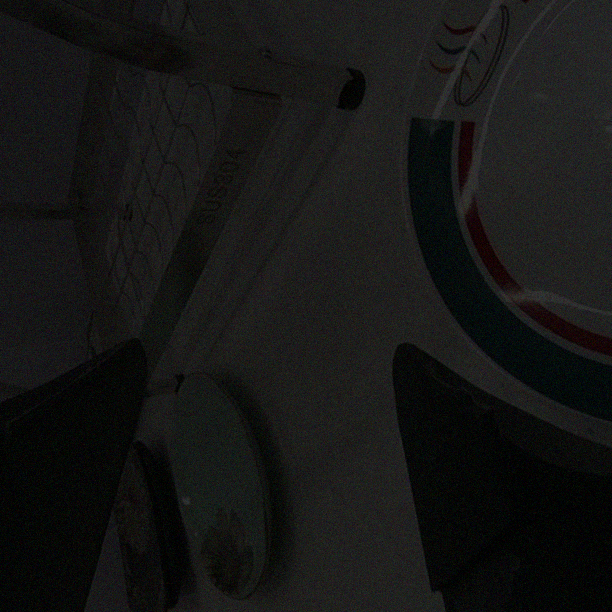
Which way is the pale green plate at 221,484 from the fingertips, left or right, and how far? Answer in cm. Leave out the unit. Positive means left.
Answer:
5.9
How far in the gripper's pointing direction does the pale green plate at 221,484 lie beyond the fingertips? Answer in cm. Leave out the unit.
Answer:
9.3
